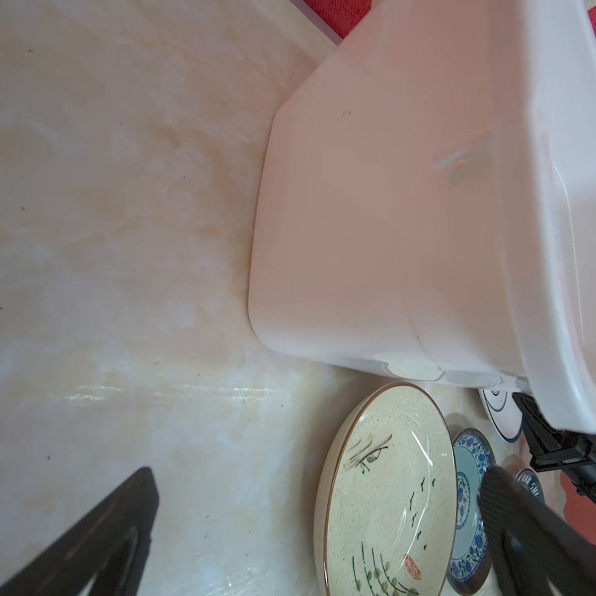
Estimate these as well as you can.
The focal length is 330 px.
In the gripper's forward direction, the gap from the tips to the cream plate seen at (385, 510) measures 11.2 centimetres.
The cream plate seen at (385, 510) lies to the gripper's right.
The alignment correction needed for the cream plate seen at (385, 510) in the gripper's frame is 5.4 centimetres to the right and 19.4 centimetres down.
